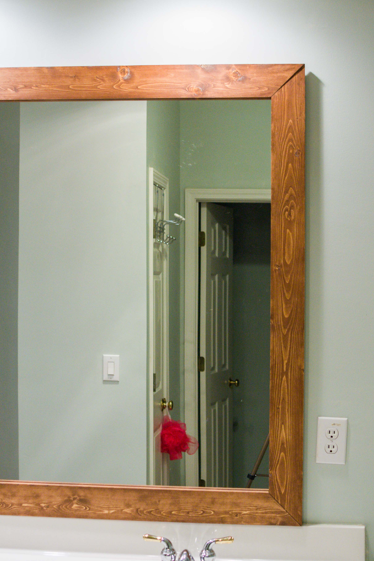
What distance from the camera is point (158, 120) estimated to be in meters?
1.60

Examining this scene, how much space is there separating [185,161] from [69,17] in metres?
0.49

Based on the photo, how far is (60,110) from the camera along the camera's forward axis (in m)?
1.63

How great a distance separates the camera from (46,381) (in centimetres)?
163

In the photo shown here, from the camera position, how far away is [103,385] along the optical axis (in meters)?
1.62

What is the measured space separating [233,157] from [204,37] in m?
0.32

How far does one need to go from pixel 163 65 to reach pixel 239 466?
1.01 m

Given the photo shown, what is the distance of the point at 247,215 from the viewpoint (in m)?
1.58

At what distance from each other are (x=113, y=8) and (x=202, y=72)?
30cm

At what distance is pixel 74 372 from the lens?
1.63m

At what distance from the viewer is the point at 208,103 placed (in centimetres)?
158

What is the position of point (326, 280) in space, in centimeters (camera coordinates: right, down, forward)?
(34, 0, 159)

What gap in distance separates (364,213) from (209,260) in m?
0.40

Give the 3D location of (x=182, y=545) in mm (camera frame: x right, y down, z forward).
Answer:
(-11, 654, 1593)

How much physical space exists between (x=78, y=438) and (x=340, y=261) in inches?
31.2

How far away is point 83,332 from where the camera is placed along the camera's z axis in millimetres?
1622

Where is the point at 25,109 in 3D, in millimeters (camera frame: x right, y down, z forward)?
(-411, -435, 1645)

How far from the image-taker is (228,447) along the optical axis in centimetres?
159
